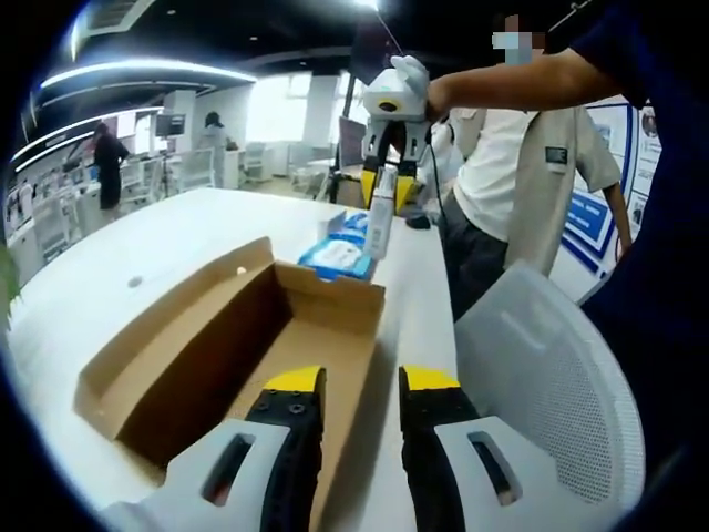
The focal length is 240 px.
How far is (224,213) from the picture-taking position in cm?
67.2

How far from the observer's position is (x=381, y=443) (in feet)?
0.61

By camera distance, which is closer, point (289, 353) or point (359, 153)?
point (289, 353)

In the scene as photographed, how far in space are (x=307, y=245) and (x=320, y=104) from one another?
16.190 ft

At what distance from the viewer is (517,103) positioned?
253mm

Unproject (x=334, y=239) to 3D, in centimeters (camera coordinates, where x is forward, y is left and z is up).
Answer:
(50.5, 6.4, 5.2)

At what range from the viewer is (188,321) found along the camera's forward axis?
0.852ft

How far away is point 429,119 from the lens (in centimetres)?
26.2

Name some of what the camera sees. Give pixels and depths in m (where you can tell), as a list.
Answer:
- open shoe box (238, 338): 0.231 m
- mesh chair (543, 377)
- blue packet (336, 257): 0.435 m
- table (133, 248)

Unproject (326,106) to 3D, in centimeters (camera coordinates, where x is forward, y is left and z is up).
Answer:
(410.3, 78.4, 332.8)

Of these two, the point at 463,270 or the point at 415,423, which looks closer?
the point at 415,423

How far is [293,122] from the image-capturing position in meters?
4.27

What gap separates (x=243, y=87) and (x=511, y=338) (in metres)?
6.47

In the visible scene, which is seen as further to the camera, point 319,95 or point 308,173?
point 319,95

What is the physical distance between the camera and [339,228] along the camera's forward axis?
1.842 ft

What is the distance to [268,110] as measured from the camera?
4152 mm

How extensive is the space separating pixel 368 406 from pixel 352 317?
0.393 ft

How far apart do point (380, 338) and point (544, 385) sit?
233 millimetres
